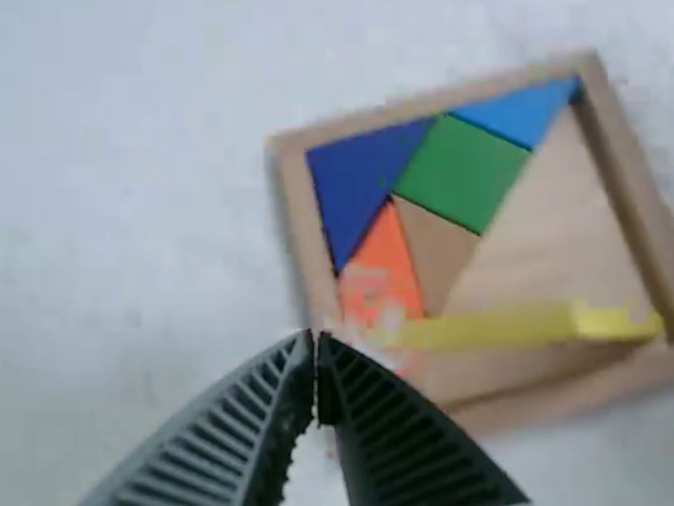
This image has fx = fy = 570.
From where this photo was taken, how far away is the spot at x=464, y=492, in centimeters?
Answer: 9 centimeters
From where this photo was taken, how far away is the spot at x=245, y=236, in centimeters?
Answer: 19 centimeters
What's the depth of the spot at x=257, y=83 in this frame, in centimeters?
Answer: 21 centimeters
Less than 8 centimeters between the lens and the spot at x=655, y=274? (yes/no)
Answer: no
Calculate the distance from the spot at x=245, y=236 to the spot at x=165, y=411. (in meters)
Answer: 0.06 meters
